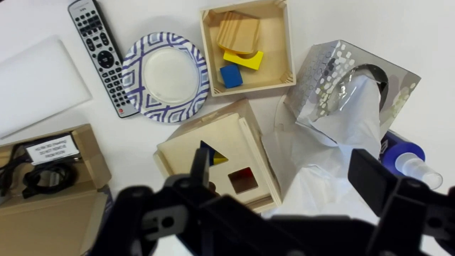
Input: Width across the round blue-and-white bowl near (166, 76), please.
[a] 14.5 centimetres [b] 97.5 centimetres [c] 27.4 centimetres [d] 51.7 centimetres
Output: [a] 14.5 centimetres
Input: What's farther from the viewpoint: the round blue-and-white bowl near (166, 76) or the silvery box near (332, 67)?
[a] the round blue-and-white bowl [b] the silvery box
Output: [a] the round blue-and-white bowl
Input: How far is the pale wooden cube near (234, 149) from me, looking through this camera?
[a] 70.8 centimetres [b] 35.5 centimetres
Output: [b] 35.5 centimetres
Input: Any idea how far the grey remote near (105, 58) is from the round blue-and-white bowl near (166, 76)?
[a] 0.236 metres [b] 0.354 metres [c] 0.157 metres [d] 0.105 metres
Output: [d] 0.105 metres
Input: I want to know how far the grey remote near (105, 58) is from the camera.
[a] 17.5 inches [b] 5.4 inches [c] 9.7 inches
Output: [a] 17.5 inches
